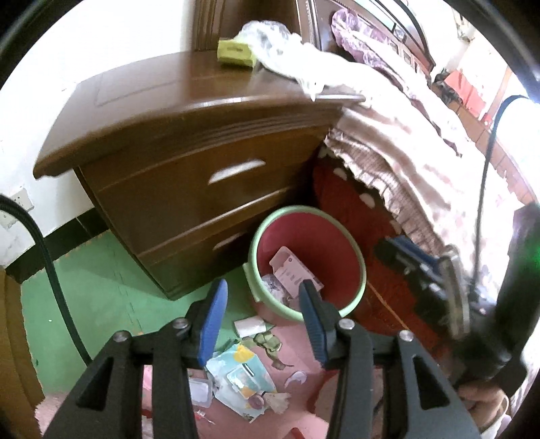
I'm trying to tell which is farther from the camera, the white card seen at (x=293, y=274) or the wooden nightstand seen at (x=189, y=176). The white card
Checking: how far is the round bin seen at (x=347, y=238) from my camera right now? 45.6 centimeters
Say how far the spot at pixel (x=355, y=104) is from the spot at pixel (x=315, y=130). 9.6 centimeters
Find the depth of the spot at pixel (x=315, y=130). 32.3 centimeters
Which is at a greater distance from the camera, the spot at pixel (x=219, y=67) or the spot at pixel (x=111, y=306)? The spot at pixel (x=111, y=306)
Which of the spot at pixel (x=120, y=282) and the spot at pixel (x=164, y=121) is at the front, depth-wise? The spot at pixel (x=164, y=121)
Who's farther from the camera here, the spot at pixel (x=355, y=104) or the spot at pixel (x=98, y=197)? The spot at pixel (x=355, y=104)
